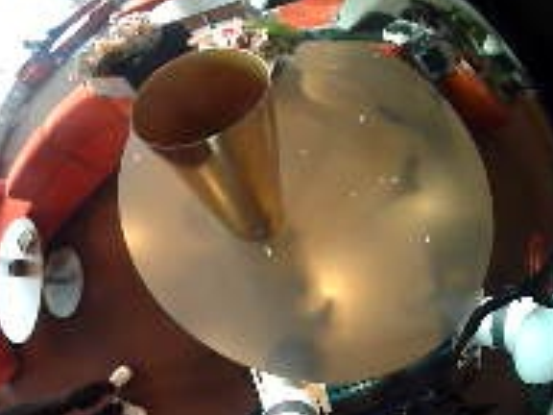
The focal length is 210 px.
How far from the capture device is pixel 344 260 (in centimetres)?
37.4

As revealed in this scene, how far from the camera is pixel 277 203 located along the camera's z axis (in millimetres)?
294

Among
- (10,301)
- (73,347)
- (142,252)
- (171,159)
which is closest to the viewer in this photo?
(171,159)

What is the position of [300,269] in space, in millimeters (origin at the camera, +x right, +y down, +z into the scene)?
(45, 103, 370)

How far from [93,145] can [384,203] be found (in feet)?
5.077

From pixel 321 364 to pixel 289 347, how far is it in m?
0.065

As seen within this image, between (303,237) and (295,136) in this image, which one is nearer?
(303,237)

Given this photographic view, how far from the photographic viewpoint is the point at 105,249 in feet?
3.863

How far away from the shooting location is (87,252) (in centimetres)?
117.4

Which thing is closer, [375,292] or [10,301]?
[375,292]

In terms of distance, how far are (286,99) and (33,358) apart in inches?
107.68

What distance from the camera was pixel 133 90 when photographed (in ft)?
2.184

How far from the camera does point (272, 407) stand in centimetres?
23.6

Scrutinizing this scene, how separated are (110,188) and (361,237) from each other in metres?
1.694

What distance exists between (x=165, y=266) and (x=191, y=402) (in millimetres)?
1095

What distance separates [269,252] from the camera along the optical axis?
38.1 cm

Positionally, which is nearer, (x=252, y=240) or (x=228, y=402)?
(x=252, y=240)

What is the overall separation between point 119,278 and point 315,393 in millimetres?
1359

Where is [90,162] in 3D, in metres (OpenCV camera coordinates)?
(-1.192, -0.407, 1.148)

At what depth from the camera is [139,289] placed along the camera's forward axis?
1.072 meters

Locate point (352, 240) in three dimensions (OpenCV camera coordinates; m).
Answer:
(0.135, 0.052, 0.386)

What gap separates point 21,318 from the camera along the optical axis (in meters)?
0.569

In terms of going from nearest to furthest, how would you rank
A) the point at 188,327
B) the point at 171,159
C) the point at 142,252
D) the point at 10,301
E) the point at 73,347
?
the point at 171,159 → the point at 188,327 → the point at 142,252 → the point at 10,301 → the point at 73,347
